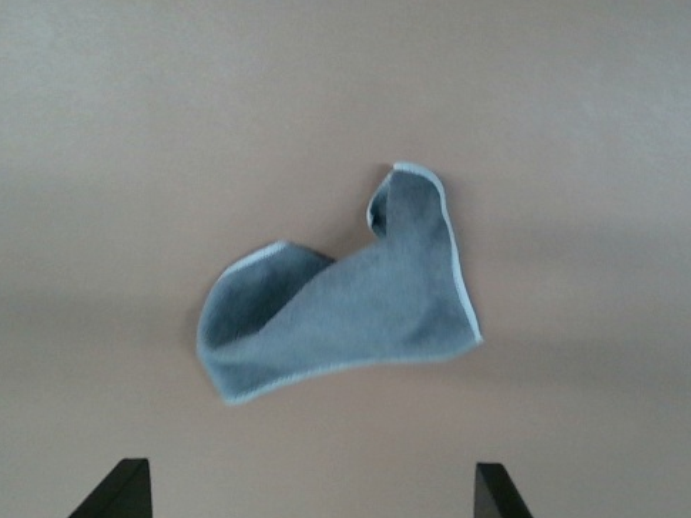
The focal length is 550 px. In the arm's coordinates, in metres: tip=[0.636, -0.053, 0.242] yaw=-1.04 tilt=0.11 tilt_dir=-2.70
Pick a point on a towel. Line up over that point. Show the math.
Towel: at (291, 313)
Going straight down, the gripper lands at: (336, 300)
Offset right in the image ≈ -0.030 m
Offset up in the image ≈ -0.011 m
Image right, in the arm's axes = (cos(yaw), sin(yaw)) = (cos(-1.04), sin(-1.04)) = (0.506, -0.862)
Image up, in the arm's axes = (-sin(yaw), cos(yaw)) = (0.862, 0.506)
Move = offset right × image right + offset up × image up = -0.030 × (0.506, -0.862) + (-0.011) × (0.862, 0.506) = (-0.025, 0.020) m
Goal = tip + move = (0.636, -0.053) + (-0.025, 0.020) = (0.611, -0.033) m
Distance to move = √((-0.025)² + 0.020²) = 0.032 m
Lined up to begin with (within 0.02 m)? 0.032 ≥ 0.02, so no
